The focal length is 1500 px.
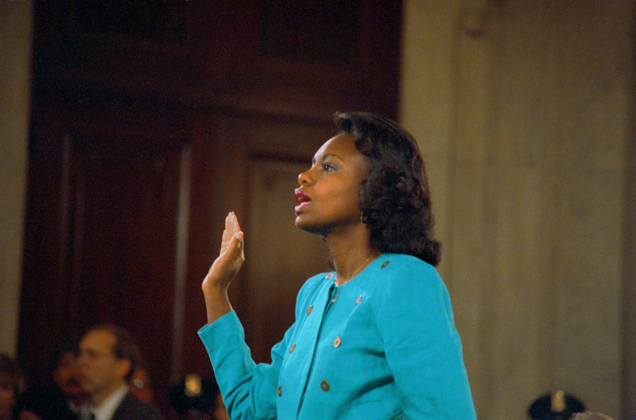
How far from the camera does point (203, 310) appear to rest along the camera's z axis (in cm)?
806

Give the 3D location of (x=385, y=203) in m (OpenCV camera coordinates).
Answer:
(0.15, -0.01, 3.39)

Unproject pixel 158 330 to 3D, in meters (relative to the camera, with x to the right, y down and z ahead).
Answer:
(-0.85, 0.64, 8.01)

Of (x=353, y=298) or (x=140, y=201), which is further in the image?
(x=140, y=201)

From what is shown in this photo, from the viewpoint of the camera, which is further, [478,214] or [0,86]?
[478,214]

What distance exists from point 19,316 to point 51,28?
1.49 metres

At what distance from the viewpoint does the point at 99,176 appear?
793 cm

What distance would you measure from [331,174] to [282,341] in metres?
0.50

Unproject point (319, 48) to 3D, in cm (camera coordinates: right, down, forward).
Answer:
(1, -95, 885)

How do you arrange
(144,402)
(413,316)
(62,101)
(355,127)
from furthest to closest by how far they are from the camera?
(62,101), (144,402), (355,127), (413,316)

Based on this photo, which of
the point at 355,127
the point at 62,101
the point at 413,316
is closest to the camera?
the point at 413,316

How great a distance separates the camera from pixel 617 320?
9031 millimetres

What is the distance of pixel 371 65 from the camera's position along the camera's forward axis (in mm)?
8961

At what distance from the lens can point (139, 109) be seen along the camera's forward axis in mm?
8125

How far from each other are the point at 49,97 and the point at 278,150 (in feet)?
4.71

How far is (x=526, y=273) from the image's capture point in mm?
9039

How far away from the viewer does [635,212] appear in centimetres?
896

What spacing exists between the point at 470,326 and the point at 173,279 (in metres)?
1.82

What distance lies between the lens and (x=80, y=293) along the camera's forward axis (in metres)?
7.77

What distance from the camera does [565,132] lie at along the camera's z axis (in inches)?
362

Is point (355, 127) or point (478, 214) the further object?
point (478, 214)

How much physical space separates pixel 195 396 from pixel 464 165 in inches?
103

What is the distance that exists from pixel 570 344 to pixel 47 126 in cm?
342
